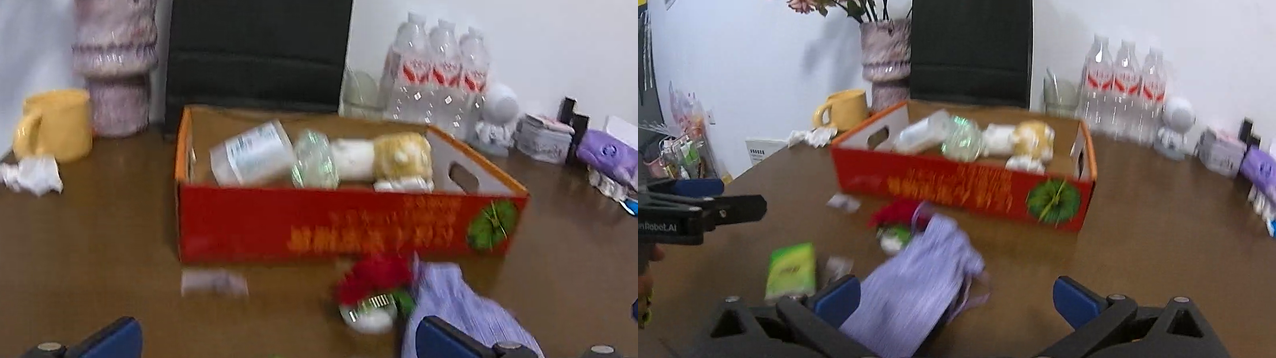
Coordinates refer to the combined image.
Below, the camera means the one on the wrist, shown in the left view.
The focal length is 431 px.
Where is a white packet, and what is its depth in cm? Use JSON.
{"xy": [250, 158], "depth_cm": 43.0}
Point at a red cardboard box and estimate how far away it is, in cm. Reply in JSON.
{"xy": [340, 226], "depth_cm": 34.8}
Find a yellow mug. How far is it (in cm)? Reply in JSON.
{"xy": [57, 126], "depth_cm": 48.1}
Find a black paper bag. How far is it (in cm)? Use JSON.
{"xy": [262, 20], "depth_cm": 55.6}
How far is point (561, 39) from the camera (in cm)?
72.8
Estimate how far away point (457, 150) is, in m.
0.500
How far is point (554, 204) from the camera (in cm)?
55.7
